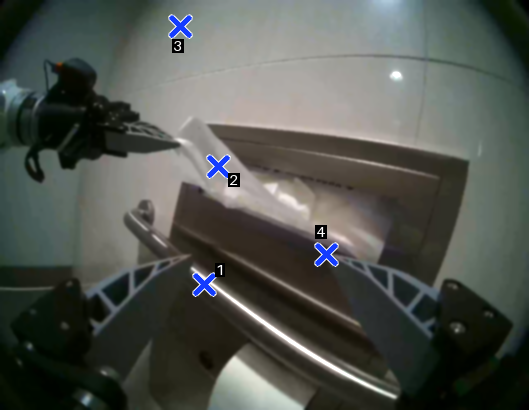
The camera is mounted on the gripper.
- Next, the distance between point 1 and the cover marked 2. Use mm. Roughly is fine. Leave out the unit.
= 163
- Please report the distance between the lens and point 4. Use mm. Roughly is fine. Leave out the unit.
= 243
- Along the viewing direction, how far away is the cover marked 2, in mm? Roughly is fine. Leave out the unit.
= 261
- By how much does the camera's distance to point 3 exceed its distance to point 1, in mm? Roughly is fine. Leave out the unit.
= 257
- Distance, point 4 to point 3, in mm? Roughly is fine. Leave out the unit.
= 754
